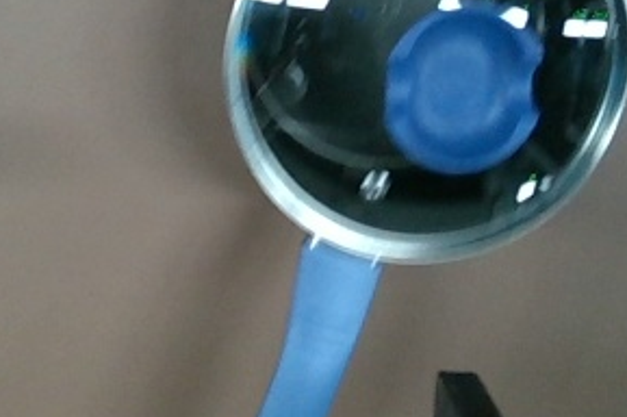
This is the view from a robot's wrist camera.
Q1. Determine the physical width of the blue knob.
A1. 2.1 inches

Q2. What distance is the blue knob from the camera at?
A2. 11.9 inches

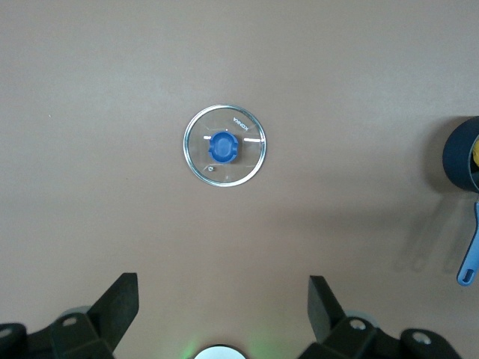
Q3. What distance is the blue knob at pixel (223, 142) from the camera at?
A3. 21.9 inches

